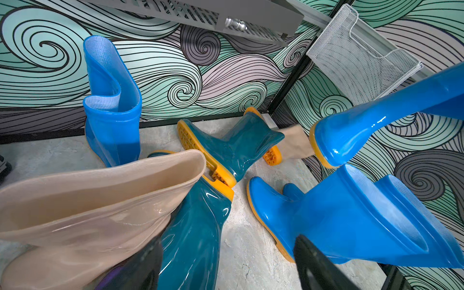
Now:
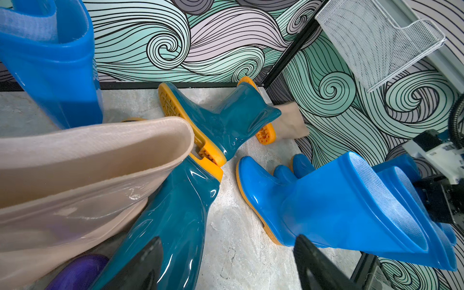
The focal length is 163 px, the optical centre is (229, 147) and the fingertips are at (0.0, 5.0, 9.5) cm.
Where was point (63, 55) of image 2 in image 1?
[123, 118]
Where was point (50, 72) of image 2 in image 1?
[114, 127]
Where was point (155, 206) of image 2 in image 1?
[176, 222]
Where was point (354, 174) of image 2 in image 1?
[352, 184]
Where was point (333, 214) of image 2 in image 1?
[337, 224]
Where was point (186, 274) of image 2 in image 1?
[203, 285]
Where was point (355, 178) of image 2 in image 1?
[354, 187]
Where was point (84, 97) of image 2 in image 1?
[131, 140]
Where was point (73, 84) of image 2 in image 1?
[125, 133]
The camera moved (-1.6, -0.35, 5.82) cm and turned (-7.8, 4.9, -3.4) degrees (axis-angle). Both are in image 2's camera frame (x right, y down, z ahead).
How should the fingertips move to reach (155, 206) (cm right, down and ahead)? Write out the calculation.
Match in image 1: (176, 222)
Lens distortion: small, but non-square pixels can throw off triangulation
Depth: about 27.9 cm
Right of the camera: about -12.7 cm
Down from the camera: about 9.3 cm
From the fingertips = (right, down, depth) - fingertips = (-12.7, 9.3, 27.9) - (0.0, 5.0, 9.5) = (-12.7, 4.3, 18.4) cm
Would the fingertips close on that exact spot? no
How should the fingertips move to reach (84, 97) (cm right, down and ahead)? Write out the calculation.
Match in image 1: (131, 140)
Lens distortion: small
Corrected for the turn = (131, 140) rotated by (7.8, -4.9, 3.4) degrees = (110, 110)
Parallax in x = 110 - 84 = 26 px
Pixels from centre = 110 - 229 = -119 px
Depth = (focal length * move right - pixels from centre * move ahead) / parallax = (163 * (-1.6) - (-119) * 5.82) / 26 = (-260.8 - (-692.58)) / 26 = 431.78 / 26 = 16.6 cm
Right of the camera: about -14.7 cm
Down from the camera: about -4.8 cm
From the fingertips = (right, down, depth) - fingertips = (-14.7, -4.8, 16.6) - (0.0, 5.0, 9.5) = (-14.7, -9.8, 7.1) cm
Would the fingertips close on that exact spot? no
